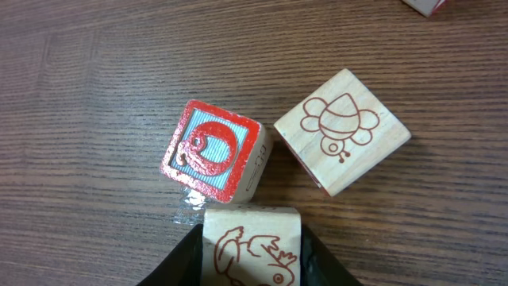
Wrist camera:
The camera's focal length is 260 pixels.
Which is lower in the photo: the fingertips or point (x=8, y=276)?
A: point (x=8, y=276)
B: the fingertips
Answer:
A
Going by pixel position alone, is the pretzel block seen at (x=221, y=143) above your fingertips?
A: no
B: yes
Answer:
B
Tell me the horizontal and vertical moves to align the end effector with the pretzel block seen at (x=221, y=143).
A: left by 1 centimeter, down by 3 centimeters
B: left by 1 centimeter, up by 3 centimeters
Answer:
B
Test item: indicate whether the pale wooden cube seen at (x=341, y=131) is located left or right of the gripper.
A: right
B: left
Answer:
A
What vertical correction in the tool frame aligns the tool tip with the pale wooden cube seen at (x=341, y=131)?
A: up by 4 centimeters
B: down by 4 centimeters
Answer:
A
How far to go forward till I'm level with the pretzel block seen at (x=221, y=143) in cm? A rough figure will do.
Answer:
1 centimeter
